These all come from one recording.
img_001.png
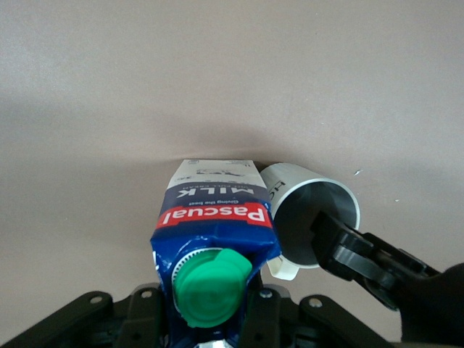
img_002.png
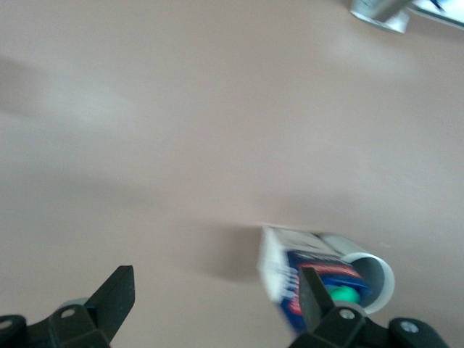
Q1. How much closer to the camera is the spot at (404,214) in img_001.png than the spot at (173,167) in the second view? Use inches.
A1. 2.5

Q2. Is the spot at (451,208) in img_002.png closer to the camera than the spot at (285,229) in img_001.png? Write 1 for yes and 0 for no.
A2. 0

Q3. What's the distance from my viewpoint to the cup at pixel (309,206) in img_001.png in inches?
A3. 11.2

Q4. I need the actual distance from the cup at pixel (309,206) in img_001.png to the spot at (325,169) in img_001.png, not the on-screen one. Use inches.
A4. 2.3

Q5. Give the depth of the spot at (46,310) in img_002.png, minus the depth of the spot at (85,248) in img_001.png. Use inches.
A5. 4.6

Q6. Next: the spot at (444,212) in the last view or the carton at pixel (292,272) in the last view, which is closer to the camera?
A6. carton at pixel (292,272) in the last view

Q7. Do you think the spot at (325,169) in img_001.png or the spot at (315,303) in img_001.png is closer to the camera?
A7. spot at (315,303) in img_001.png

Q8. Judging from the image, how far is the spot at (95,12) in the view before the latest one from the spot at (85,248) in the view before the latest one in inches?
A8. 9.1

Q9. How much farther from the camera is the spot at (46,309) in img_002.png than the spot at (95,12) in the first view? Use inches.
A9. 6.2

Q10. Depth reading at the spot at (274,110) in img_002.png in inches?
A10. 16.5

